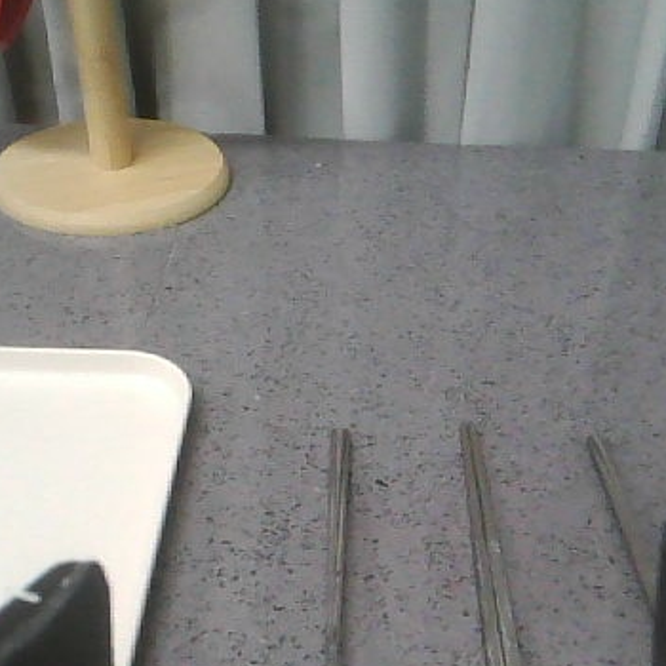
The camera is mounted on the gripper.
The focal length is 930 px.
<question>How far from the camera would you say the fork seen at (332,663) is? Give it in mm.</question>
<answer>I'd estimate 323 millimeters.</answer>
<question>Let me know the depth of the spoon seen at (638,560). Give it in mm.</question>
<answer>The spoon seen at (638,560) sits about 371 millimeters away.</answer>
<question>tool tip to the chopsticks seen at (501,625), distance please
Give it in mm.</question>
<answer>The fingertips are 237 millimeters from the chopsticks seen at (501,625).</answer>
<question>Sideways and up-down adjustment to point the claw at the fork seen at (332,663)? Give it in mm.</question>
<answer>18 millimeters to the left and 138 millimeters down.</answer>
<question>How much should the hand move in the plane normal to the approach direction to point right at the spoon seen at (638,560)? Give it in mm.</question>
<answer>The sideways and vertical offset from the gripper's axis to the spoon seen at (638,560) is 100 millimeters to the right and 131 millimeters down.</answer>
